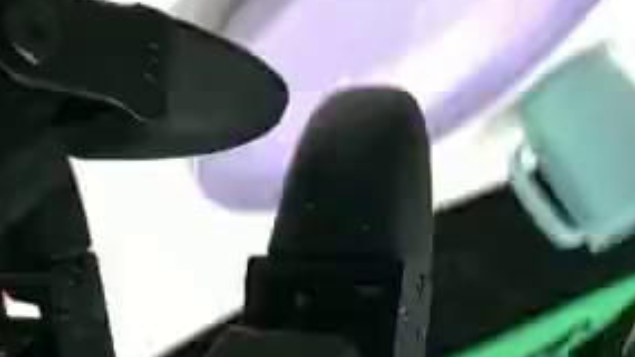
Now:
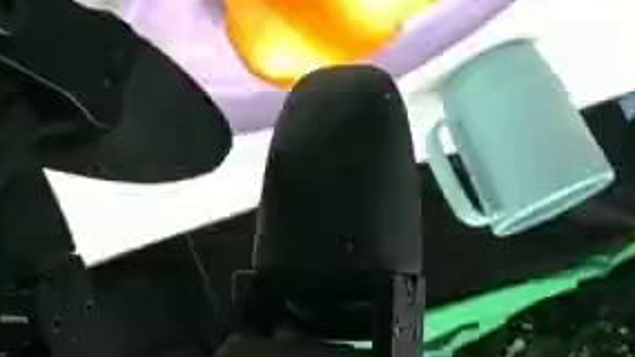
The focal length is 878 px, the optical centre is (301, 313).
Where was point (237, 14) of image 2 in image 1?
hidden
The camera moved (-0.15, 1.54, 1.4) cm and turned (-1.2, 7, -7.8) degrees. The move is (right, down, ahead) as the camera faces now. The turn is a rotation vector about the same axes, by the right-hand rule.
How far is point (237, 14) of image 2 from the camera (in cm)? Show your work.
Same point in image 1: hidden, so can't triangulate
Depth by eye: about 28.1 cm
